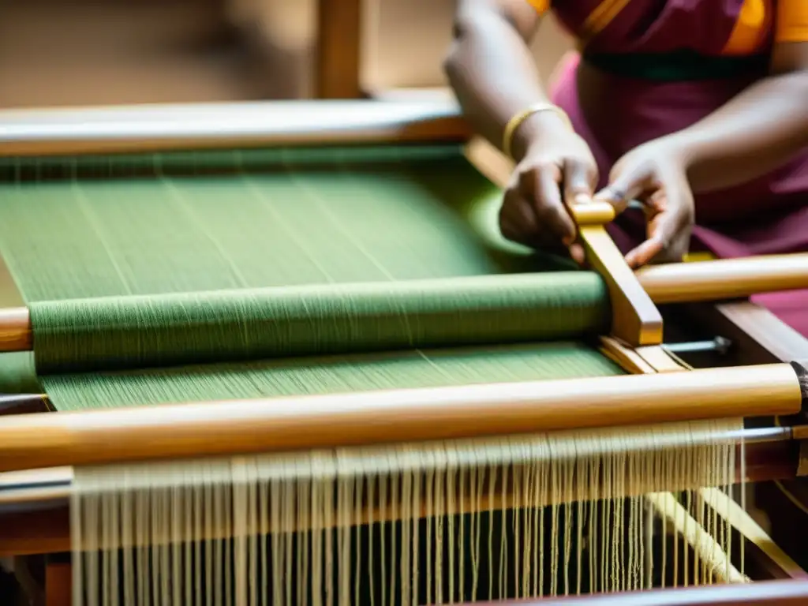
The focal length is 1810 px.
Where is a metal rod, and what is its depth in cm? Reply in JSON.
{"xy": [700, 346], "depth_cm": 163.8}
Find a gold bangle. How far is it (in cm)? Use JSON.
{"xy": [524, 117], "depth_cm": 182.7}
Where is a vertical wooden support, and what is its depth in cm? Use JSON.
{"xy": [618, 278], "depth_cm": 161.9}
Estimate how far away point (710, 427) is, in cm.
145.4
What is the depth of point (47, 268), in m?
1.717
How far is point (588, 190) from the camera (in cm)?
171.1
